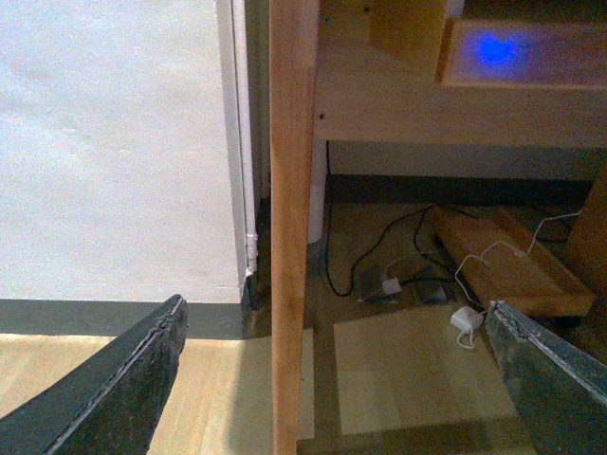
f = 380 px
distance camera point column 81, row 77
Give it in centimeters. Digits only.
60.0
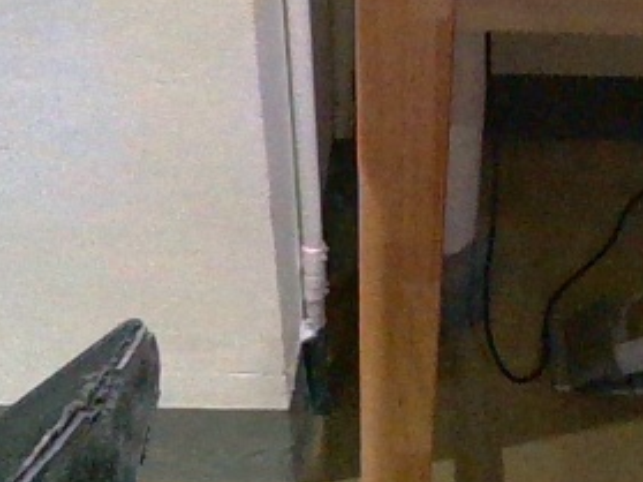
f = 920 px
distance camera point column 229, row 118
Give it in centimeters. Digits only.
74.9
